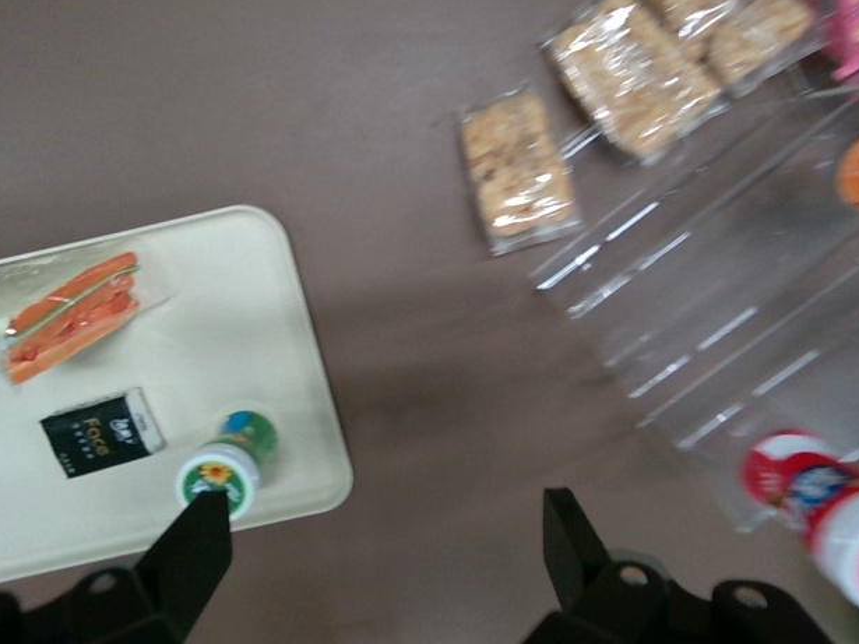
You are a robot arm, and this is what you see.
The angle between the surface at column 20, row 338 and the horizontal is 71°.
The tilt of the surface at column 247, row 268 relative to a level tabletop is 1°.
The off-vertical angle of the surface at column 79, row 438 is 89°.
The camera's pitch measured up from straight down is 14°.
